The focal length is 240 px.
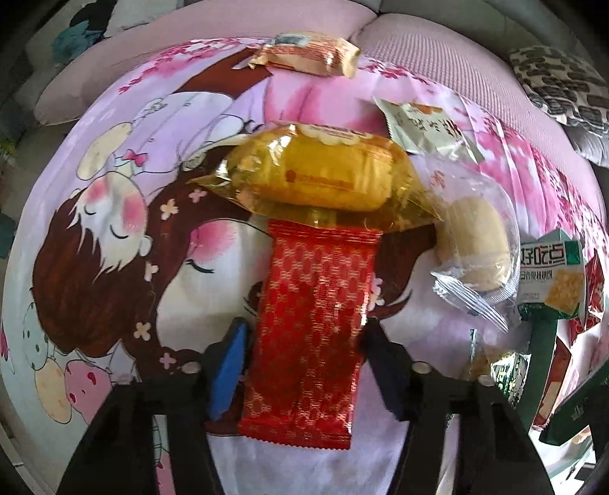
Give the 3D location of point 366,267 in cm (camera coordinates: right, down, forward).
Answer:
(2.9, 0.9, 10.8)

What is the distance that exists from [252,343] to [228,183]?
0.257 ft

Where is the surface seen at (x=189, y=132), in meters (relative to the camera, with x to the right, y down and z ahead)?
(-0.082, -0.085, 0.142)

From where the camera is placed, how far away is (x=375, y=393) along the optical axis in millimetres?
96

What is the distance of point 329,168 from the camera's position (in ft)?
0.33

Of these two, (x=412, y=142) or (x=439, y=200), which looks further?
(x=412, y=142)

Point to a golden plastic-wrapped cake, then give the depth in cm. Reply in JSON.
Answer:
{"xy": [323, 177], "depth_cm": 10.1}

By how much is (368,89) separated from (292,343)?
0.21m

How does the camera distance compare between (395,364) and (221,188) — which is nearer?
(395,364)

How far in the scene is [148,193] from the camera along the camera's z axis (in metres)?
0.13

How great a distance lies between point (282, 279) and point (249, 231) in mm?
33

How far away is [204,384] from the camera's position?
6.5 cm

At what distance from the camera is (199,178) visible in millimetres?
121

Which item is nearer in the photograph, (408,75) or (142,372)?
(142,372)

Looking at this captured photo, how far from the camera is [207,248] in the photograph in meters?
0.12

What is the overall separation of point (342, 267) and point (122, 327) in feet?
0.42

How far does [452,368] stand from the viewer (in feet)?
0.32

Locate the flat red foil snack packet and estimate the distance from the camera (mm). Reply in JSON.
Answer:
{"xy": [310, 328], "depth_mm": 100}

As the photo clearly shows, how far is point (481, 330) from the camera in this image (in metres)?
0.11
